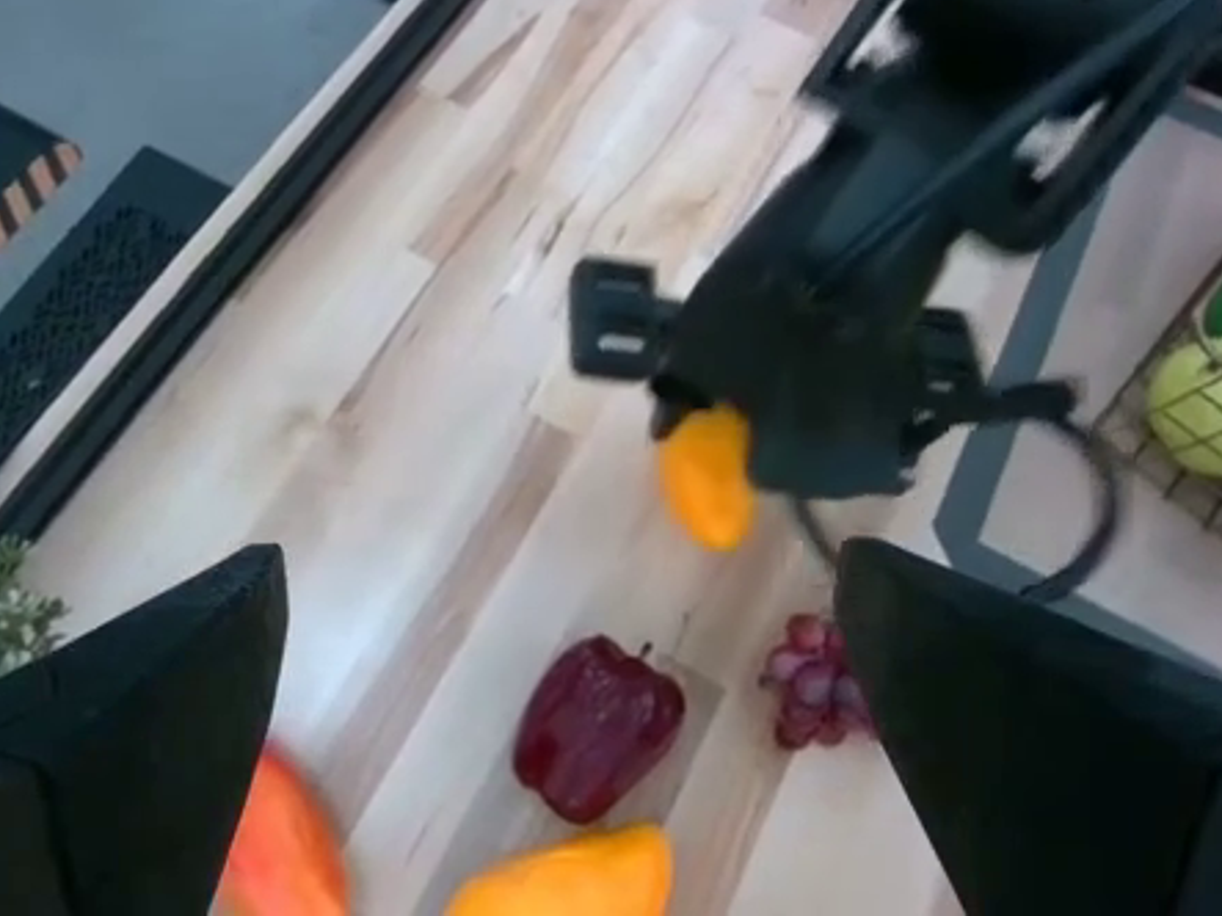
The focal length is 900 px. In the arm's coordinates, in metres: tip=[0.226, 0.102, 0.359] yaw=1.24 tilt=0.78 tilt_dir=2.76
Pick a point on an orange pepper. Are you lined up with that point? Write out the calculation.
Orange pepper: pixel (597, 875)
Where the gripper would land if lowered straight down: (464, 779)
Offset right in the picture: about 0.058 m
Offset up in the picture: about -0.042 m
Picture right, in the arm's axes = (cos(yaw), sin(yaw)) = (cos(1.24), sin(1.24)) = (0.325, 0.946)
Picture up, in the arm's axes = (-sin(yaw), cos(yaw)) = (-0.946, 0.325)
Move = offset right * picture right + offset up * picture up = 0.058 * (0.325, 0.946) + (-0.042) * (-0.946, 0.325) = (0.059, 0.041) m
Goal = tip + move = (0.226, 0.102) + (0.059, 0.041) = (0.285, 0.143) m
Distance to move = sqrt(0.059^2 + 0.041^2) = 0.072 m
Lined up (within 0.02 m)? 0.072 >= 0.02, so no
